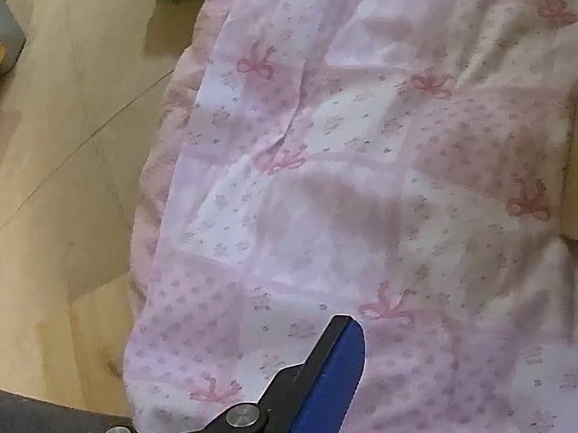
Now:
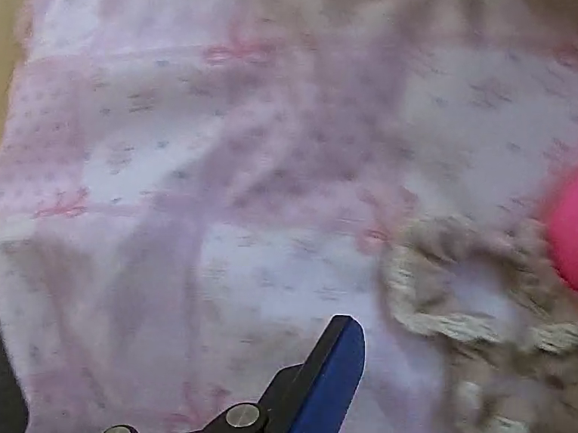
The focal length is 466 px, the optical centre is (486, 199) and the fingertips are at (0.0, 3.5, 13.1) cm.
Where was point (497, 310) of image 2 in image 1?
out of view
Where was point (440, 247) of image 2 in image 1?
out of view
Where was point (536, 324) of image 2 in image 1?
out of view
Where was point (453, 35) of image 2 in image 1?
[554, 334]
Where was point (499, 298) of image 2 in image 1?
out of view
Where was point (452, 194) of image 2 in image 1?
out of view
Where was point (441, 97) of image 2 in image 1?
[539, 379]
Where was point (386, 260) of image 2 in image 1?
out of view
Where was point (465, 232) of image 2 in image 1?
out of view
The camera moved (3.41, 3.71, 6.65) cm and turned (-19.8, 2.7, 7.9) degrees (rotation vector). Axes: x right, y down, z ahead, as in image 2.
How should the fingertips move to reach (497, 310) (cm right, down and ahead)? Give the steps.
Match in image 1: out of view, so can't triangulate
Estimated depth ≈ 14.0 cm
Right of the camera = (x − centre x) × depth ÷ focal length = (497 − 486) × 14.0 ÷ 466 = 0.3 cm
Down from the camera = (y − centre y) × depth ÷ focal length = (310 − 199) × 14.0 ÷ 466 = 3.3 cm
From the fingertips = (right, down, depth) − fingertips = (0.3, 3.3, 14.0) − (0.0, 3.5, 13.1) = (0.3, -0.2, 0.9) cm
Between the fingers? maybe
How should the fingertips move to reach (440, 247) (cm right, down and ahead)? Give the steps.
Match in image 1: out of view, so can't triangulate
Estimated depth ≈ 13.7 cm
Right of the camera = (x − centre x) × depth ÷ focal length = (440 − 486) × 13.7 ÷ 466 = -1.4 cm
Down from the camera = (y − centre y) × depth ÷ focal length = (247 − 199) × 13.7 ÷ 466 = 1.4 cm
From the fingertips = (right, down, depth) − fingertips = (-1.4, 1.4, 13.7) − (0.0, 3.5, 13.1) = (-1.4, -2.1, 0.6) cm
Between the fingers? no
